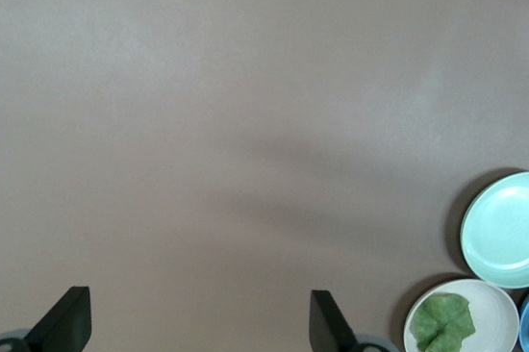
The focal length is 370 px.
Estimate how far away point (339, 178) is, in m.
0.60
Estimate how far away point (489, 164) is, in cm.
60.3
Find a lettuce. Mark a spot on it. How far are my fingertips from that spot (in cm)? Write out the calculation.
Where the fingertips would meet: pixel (200, 308), depth ≈ 16.4 cm
Lettuce: pixel (445, 321), depth ≈ 63.7 cm
Ahead = object depth − fingertip depth = 63.7 − 16.4 = 47.3 cm
Right of the fingertips ≈ 39.2 cm
Down from the fingertips ≈ 20.4 cm
Straight-line distance = √(ahead² + right² + down²) = √(47.3² + 39.2² + 20.4²) = 64.7 cm
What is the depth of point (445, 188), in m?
0.61
